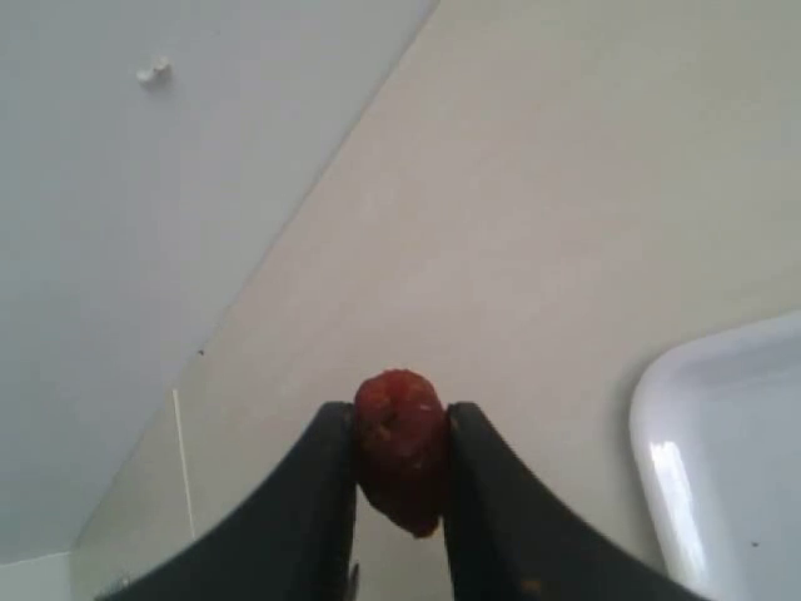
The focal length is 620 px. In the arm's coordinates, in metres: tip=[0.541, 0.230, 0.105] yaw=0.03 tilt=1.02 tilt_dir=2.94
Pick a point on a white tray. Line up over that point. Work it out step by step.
White tray: at (716, 407)
Spot straight below the gripper: (734, 354)
Gap right in the image ~ -0.006 m
Gap up in the image ~ -0.019 m
Image right, in the arm's axes = (cos(yaw), sin(yaw)) = (cos(0.03), sin(0.03)) = (1.000, 0.030)
Image up, in the arm's axes = (-sin(yaw), cos(yaw)) = (-0.030, 1.000)
Move = gap right * image right + gap up * image up = -0.006 * (1.000, 0.030) + (-0.019) * (-0.030, 1.000) = (-0.005, -0.019) m
New position = tip + move = (0.541, 0.230) + (-0.005, -0.019) = (0.536, 0.211) m
Length of the move = sqrt((-0.005)**2 + (-0.019)**2) = 0.01965 m
Lined up to begin with (within 0.02 m)? 0.01965 < 0.02, so yes
